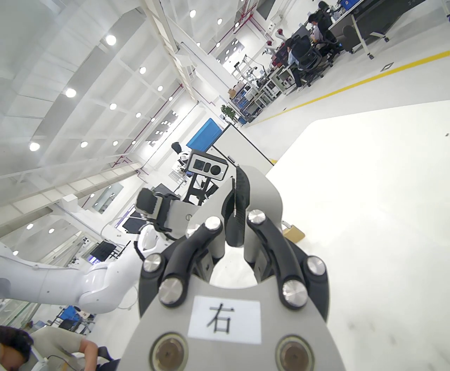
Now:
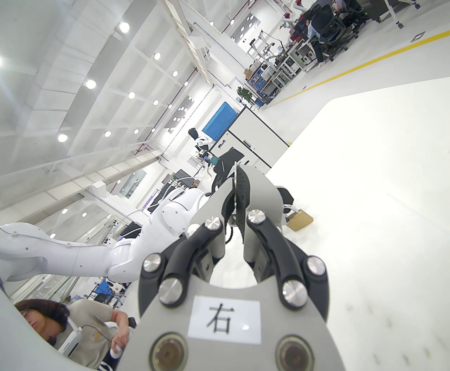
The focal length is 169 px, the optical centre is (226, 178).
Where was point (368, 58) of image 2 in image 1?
[341, 85]
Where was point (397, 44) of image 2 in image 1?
[368, 72]
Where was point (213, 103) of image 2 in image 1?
[197, 118]
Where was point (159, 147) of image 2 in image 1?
[139, 160]
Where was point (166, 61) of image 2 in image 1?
[152, 76]
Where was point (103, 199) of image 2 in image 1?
[73, 214]
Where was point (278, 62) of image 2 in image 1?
[260, 84]
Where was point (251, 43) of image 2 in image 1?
[235, 66]
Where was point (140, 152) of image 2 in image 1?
[118, 164]
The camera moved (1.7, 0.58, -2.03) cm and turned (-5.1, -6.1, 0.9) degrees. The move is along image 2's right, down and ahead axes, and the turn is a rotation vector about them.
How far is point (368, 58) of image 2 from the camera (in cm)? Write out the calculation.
Match in image 1: (341, 85)
Lens distortion: too large to triangulate
Depth by eye ≈ 209.9 cm
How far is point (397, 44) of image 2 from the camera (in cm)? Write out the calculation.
Match in image 1: (368, 72)
Lens distortion: too large to triangulate
Depth by eye ≈ 168.6 cm
